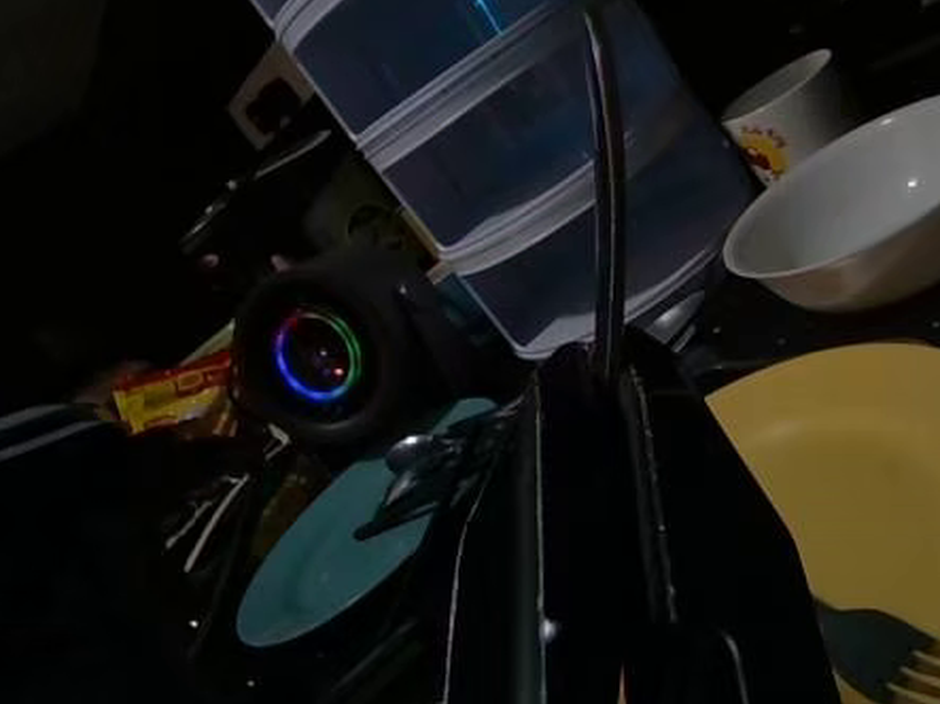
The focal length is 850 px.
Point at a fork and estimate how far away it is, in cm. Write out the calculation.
Location: (881, 654)
Opposite edges: (873, 701), (909, 626)
Apparent span = √((909 − 873)² + (701 − 626)²) = 83 px
Physical span ≈ 2.4 cm
Distance from the camera = focal length × physical span / apparent span = 850 × 2.4 / 83 = 24.6 cm
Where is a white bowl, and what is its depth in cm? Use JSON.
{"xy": [871, 196], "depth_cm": 47.9}
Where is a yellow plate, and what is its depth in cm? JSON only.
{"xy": [913, 473], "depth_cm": 29.5}
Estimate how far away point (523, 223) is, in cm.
58.6
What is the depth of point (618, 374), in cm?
8.9
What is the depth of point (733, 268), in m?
0.441
